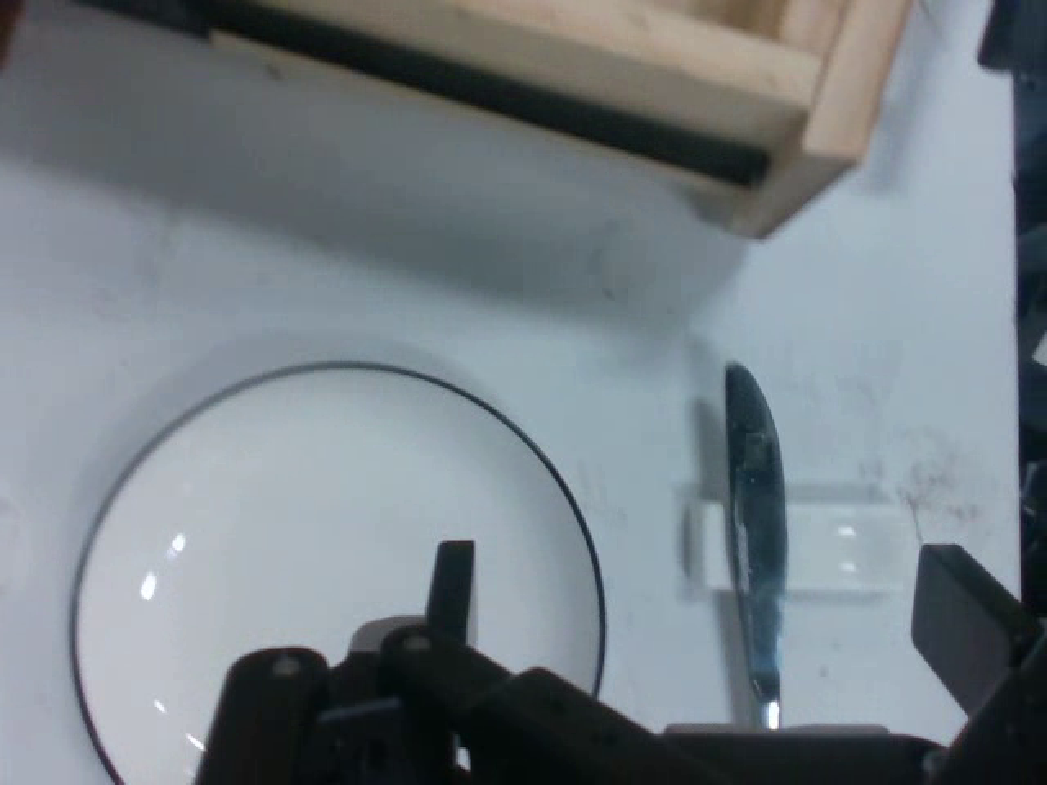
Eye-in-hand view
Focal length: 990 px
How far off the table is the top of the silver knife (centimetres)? Its top is 2.3cm up.
